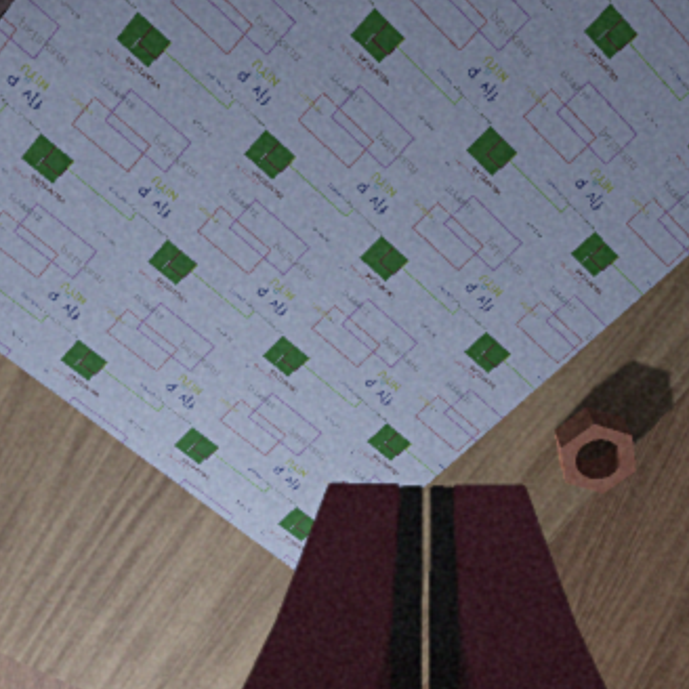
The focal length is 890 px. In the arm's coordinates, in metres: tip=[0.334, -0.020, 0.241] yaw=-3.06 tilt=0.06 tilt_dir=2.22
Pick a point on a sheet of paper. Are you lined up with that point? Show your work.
Sheet of paper: at (381, 133)
Where the gripper would land: (407, 164)
Gap right in the image ≈ -0.008 m
Gap up in the image ≈ 0.011 m
Image right, in the arm's axes = (cos(yaw), sin(yaw)) = (cos(-3.06), sin(-3.06)) = (-0.997, -0.082)
Image up, in the arm's axes = (-sin(yaw), cos(yaw)) = (0.082, -0.997)
Move = gap right × image right + gap up × image up = -0.008 × (-0.997, -0.082) + 0.011 × (0.082, -0.997) = (0.009, -0.010) m
Target = tip + move = (0.334, -0.020) + (0.009, -0.010) = (0.343, -0.030) m
Length of the move = √(0.009² + (-0.010)²) = 0.013 m
Lined up (within 0.02 m)? 0.013 < 0.02, so yes
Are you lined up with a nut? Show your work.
Nut: at (603, 465)
Where the gripper would land: (407, 164)
Gap right in the image ≈ 0.073 m
Gap up in the image ≈ -0.111 m
Image right, in the arm's axes = (cos(yaw), sin(yaw)) = (cos(-3.06), sin(-3.06)) = (-0.997, -0.082)
Image up, in the arm's axes = (-sin(yaw), cos(yaw)) = (0.082, -0.997)
Move = gap right × image right + gap up × image up = 0.073 × (-0.997, -0.082) + (-0.111) × (0.082, -0.997) = (-0.082, 0.105) m
Target = tip + move = (0.334, -0.020) + (-0.082, 0.105) = (0.252, 0.085) m
Length of the move = √((-0.082)² + 0.105²) = 0.133 m
Lined up (within 0.02 m)? 0.133 ≥ 0.02, so no
